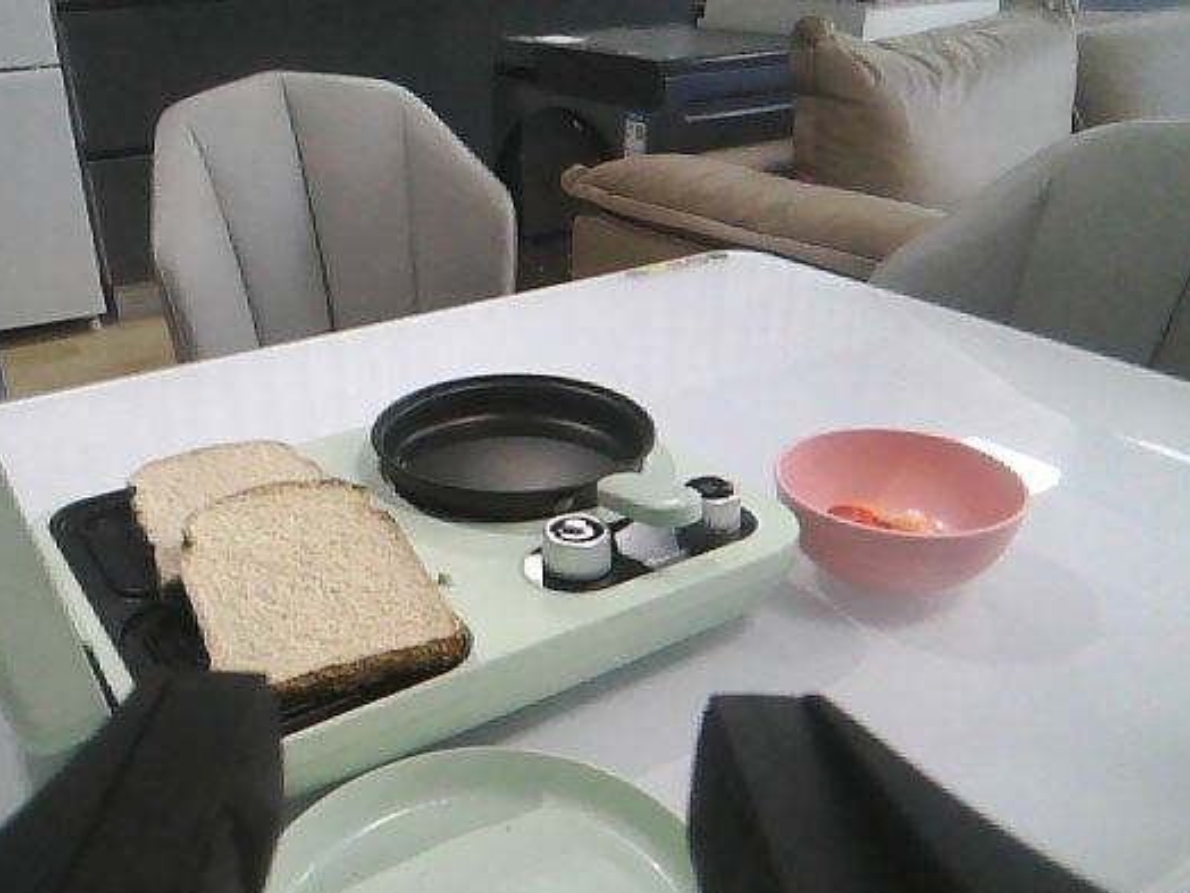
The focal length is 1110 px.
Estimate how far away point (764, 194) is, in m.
1.774
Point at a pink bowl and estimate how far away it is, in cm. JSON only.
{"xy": [893, 471], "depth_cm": 67.4}
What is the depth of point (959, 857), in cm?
7.9
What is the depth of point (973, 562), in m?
0.581
